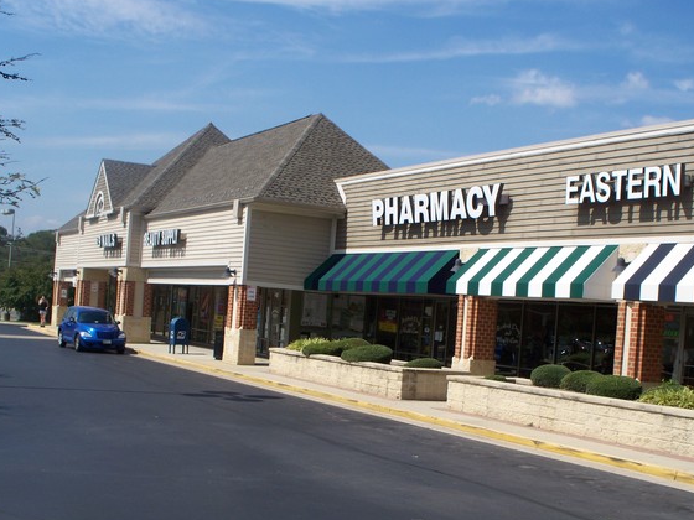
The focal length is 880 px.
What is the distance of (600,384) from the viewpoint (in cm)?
1624

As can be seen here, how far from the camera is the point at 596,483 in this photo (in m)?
12.0

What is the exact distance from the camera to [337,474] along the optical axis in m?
11.4

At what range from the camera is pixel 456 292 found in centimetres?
2354

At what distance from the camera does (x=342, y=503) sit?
965 cm

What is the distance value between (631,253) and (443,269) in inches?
247

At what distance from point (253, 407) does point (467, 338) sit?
7203 millimetres

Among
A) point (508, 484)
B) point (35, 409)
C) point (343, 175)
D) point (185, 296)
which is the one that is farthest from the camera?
point (185, 296)

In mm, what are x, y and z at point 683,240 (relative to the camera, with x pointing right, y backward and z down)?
(7242, -18611, -418)

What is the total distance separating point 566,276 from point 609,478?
26.5 ft

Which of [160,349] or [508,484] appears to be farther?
[160,349]

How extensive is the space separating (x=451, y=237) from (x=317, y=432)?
11.5 metres

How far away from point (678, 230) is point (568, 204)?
329cm

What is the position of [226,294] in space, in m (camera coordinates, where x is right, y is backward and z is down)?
(-5.33, -39.16, 1.52)

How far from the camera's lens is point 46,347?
33570 millimetres

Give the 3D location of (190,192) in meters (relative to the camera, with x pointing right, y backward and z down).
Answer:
(-6.56, -37.35, -2.82)

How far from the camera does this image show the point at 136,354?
111 ft

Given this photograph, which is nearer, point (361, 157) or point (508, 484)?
point (508, 484)

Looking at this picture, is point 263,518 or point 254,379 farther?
point 254,379

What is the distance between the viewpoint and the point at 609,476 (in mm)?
12793

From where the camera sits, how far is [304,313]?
108 ft

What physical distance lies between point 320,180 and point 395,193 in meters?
4.85

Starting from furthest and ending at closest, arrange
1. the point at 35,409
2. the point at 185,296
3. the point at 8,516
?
the point at 185,296 > the point at 35,409 > the point at 8,516
